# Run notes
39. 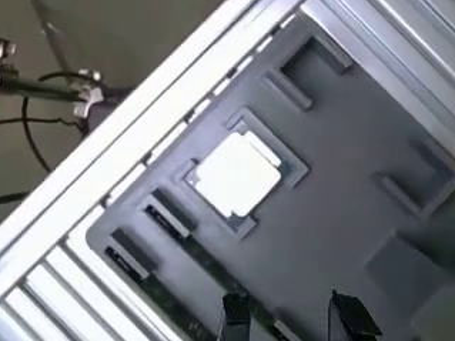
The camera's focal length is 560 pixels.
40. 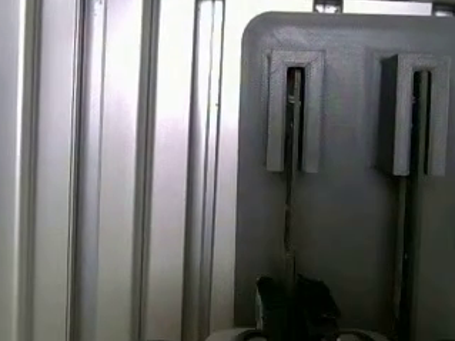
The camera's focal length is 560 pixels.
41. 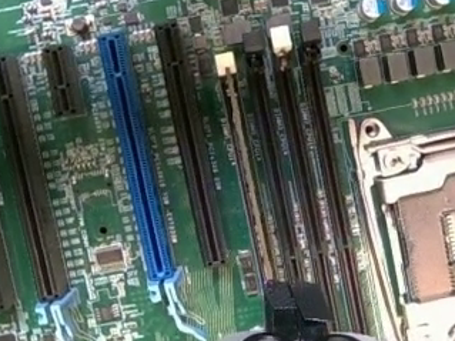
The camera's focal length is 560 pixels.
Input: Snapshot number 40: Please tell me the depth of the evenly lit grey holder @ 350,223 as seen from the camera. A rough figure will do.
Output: about 18 cm
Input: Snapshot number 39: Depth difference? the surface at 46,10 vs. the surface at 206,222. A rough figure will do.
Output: about 87 cm
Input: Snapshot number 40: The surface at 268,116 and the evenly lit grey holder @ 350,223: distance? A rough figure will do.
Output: about 5 cm
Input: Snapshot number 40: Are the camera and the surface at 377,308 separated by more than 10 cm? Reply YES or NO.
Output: YES
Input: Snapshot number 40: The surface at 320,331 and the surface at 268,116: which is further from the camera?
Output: the surface at 268,116
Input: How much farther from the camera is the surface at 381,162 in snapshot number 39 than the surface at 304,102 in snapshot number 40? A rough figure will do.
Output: 20 cm
